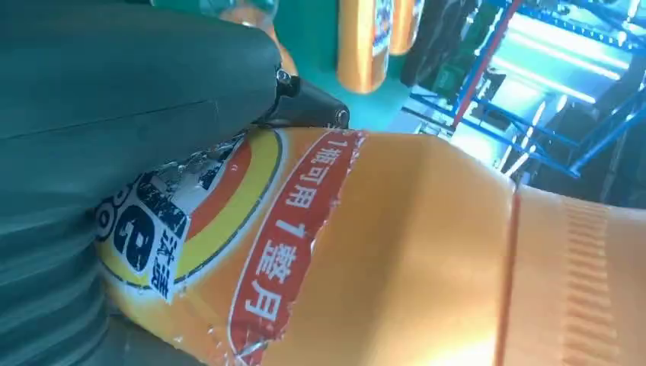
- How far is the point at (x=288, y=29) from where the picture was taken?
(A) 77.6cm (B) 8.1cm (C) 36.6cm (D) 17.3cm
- (C)
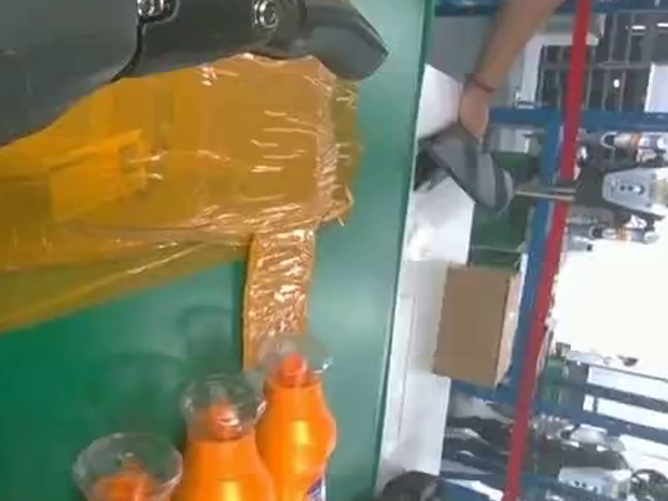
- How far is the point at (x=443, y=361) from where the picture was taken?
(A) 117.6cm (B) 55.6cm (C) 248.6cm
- (A)
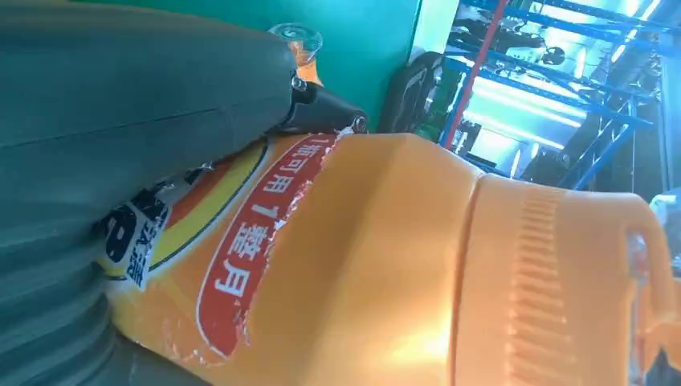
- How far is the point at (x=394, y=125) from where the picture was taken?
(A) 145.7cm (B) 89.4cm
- (B)
